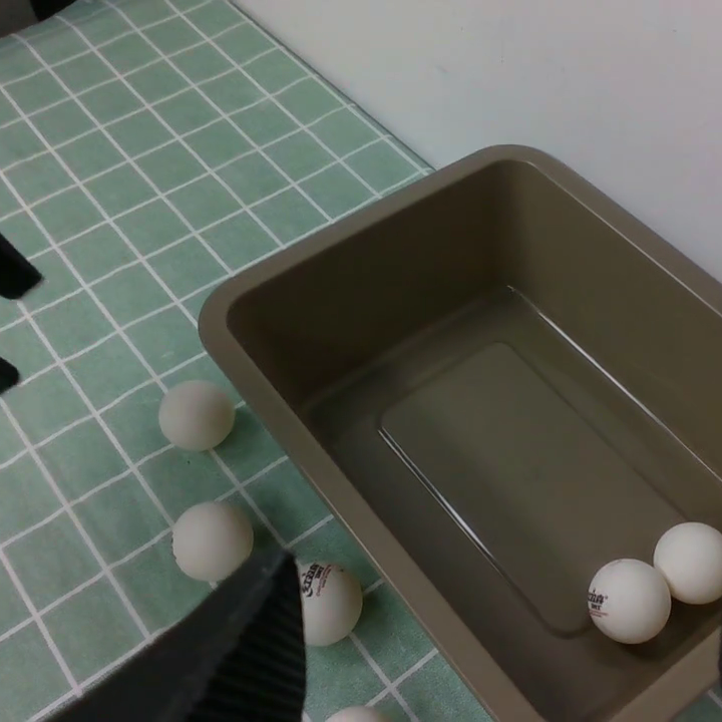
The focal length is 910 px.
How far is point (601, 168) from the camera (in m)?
0.521
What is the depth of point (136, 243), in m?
0.611
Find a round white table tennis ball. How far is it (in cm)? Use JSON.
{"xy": [629, 600], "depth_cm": 43.1}
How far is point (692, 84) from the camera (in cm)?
42.9
